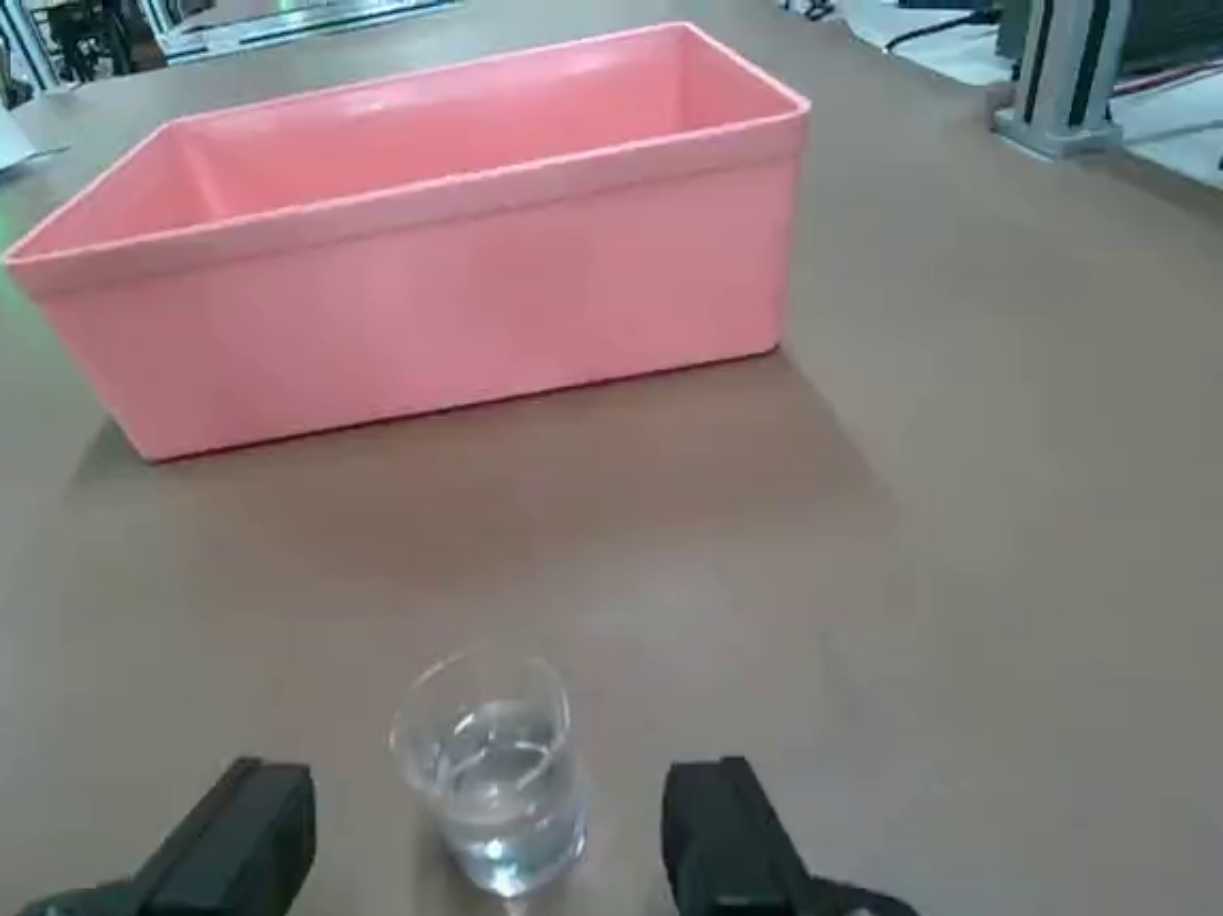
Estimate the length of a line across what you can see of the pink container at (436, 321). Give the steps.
Actual size ≈ 30.2 cm
Opposite edges: (39, 309), (798, 173)
Apparent size = √((798 - 39)² + (309 - 173)²) = 771 px
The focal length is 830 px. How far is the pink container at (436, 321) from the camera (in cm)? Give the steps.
Distance from the camera = focal length × actual size / apparent size = 830 × 30.2 / 771 = 32.5 cm
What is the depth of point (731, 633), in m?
0.249
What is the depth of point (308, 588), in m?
0.296
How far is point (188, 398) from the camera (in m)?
0.359
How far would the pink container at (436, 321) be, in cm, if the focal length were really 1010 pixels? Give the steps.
Distance from the camera = focal length × actual size / apparent size = 1010 × 30.2 / 771 = 39.6 cm
